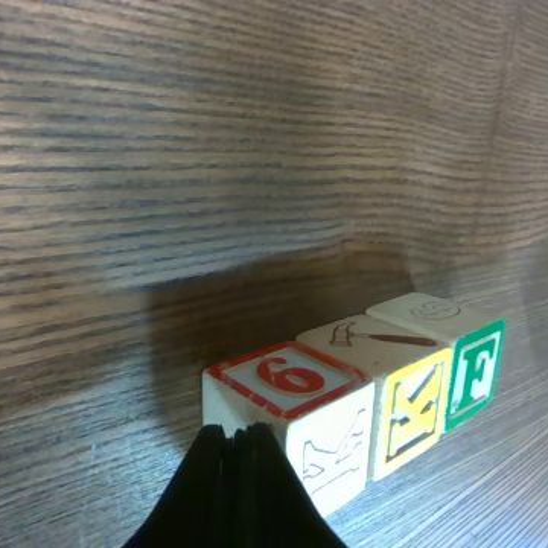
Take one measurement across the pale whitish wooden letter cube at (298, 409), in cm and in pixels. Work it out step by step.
Actual size ≈ 3.9 cm
Opposite edges: (233, 359), (367, 462)
Size in pixels = √((367 − 233)² + (462 − 359)²) = 169 px
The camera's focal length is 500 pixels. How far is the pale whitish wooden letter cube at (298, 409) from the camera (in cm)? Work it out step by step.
Depth = focal length × actual size ÷ size in pixels = 500 × 3.9 ÷ 169 = 11.5 cm
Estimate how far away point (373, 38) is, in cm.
13.0
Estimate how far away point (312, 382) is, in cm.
11.0
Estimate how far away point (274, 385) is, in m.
0.109
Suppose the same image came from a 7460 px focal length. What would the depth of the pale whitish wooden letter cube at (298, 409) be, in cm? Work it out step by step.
Depth = focal length × actual size ÷ size in pixels = 7460 × 3.9 ÷ 169 = 172.2 cm
